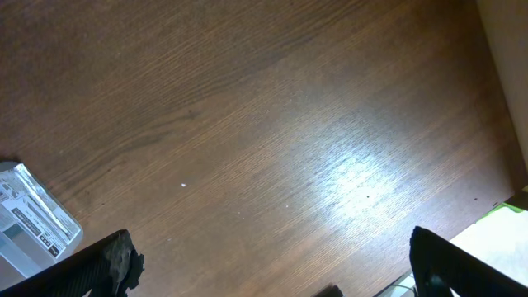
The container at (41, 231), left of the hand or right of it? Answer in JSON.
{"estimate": "left"}

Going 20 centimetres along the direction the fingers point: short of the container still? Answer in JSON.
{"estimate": false}

